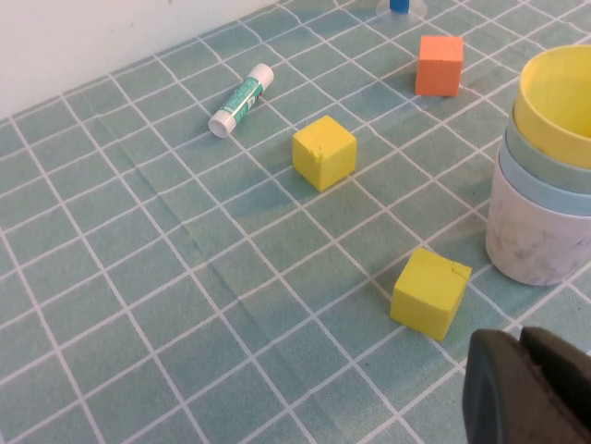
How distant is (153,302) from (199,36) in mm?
325

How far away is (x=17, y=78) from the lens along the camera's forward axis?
0.51 m

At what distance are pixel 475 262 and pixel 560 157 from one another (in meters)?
0.12

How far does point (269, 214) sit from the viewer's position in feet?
1.38

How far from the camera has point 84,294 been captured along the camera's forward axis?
1.279 ft

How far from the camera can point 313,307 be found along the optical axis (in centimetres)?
36.8

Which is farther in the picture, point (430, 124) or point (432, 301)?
point (430, 124)

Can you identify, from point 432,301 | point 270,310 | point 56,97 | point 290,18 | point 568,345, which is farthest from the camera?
point 290,18

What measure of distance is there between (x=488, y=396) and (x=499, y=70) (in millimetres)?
471

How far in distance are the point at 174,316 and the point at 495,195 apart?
21.6 cm

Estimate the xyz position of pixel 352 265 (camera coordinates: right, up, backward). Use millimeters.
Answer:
(38, -26, -387)

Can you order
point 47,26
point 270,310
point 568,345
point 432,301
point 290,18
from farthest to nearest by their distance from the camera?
point 290,18 → point 47,26 → point 270,310 → point 432,301 → point 568,345

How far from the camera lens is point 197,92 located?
52.8 cm

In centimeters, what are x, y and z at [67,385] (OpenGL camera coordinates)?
(-14.0, -9.6, -34.7)

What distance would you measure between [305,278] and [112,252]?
14.5 cm

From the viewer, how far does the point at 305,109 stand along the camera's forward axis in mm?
497

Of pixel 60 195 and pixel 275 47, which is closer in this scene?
pixel 60 195

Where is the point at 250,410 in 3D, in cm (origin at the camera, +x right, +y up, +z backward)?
(-2.7, -10.6, -32.8)

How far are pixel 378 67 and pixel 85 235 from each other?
30.1 cm

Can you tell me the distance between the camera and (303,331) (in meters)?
0.36

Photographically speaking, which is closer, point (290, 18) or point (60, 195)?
point (60, 195)

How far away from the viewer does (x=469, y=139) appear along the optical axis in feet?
1.50

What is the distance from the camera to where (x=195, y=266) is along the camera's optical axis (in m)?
0.40
